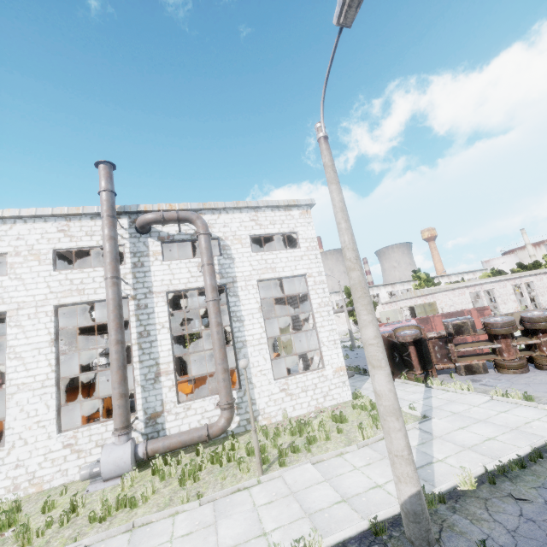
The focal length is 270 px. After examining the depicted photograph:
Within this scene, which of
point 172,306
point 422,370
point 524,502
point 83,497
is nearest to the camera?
point 524,502

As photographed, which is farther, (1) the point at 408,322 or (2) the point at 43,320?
(1) the point at 408,322

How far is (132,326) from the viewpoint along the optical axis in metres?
12.3

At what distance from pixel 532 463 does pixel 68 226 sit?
18107mm

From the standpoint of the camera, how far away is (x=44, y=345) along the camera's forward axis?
11.3 meters

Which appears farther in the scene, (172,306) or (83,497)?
(172,306)

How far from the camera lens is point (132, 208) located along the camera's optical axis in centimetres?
1333

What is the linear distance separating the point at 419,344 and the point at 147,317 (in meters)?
14.6

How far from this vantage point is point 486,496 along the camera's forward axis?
19.2ft

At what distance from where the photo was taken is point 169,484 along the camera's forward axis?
8.91 meters

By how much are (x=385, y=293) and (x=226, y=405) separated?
199ft

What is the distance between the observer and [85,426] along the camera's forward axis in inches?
438

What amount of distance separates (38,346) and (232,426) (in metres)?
8.77

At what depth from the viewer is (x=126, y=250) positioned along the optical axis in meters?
13.0

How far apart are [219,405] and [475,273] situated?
8509 centimetres

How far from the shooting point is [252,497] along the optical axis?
24.1ft

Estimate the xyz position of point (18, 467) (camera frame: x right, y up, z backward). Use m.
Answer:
(-9.49, -7.23, -10.17)

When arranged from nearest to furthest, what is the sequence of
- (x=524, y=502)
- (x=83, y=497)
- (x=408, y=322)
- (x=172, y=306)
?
(x=524, y=502)
(x=83, y=497)
(x=408, y=322)
(x=172, y=306)

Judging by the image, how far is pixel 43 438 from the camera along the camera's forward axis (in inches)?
416

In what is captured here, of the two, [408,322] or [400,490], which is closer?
[400,490]

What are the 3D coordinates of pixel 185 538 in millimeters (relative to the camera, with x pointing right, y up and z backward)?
(-2013, -6079, -6285)

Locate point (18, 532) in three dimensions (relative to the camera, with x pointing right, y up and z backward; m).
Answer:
(-6.85, -6.95, -7.35)

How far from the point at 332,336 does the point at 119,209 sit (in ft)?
41.2
